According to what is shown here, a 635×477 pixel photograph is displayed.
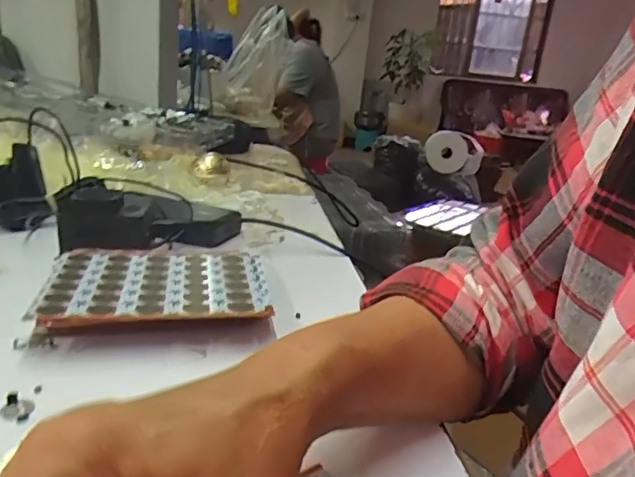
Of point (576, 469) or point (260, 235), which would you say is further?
point (260, 235)

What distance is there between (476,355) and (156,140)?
602 millimetres

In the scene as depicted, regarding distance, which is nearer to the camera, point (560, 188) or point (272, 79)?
point (560, 188)

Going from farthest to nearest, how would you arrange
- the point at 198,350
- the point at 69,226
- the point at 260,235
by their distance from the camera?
the point at 260,235 → the point at 69,226 → the point at 198,350

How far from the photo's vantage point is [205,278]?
0.406 metres

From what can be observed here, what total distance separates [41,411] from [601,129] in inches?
12.62

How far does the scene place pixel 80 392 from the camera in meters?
0.304

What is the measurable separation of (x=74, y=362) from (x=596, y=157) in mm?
320

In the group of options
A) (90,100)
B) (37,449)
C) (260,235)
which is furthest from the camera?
(90,100)

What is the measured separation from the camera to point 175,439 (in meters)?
0.155

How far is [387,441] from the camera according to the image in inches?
11.25

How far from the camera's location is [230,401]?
17.4 cm

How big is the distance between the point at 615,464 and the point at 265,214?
52.0 centimetres

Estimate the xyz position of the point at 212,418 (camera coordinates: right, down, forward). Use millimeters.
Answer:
(-33, 56, 164)

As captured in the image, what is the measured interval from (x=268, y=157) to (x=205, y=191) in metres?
0.322

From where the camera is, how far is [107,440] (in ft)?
0.479

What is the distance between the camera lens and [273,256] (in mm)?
525

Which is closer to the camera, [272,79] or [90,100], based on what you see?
[90,100]

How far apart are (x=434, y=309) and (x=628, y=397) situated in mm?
104

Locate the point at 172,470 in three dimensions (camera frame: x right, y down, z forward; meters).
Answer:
(-0.042, 0.067, 0.151)

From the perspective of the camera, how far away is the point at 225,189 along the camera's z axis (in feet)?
2.429

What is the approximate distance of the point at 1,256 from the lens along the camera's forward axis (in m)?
0.470

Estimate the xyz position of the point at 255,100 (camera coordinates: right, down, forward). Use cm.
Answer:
(-20.7, -45.8, 175.6)
